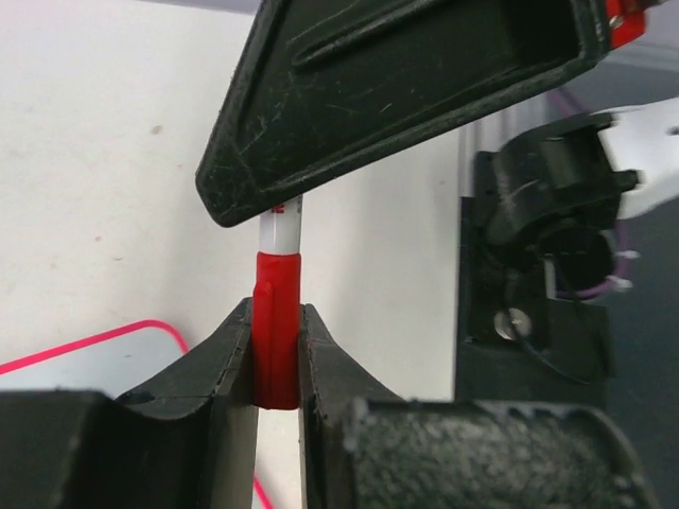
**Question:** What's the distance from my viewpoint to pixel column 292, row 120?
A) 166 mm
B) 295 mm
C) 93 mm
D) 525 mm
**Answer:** C

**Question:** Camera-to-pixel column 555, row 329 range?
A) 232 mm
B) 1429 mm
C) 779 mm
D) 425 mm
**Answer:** D

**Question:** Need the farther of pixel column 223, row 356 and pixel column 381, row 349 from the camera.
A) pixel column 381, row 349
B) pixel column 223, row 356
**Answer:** A

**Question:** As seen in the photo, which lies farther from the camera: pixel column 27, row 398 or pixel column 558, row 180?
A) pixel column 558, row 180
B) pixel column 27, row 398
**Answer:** A

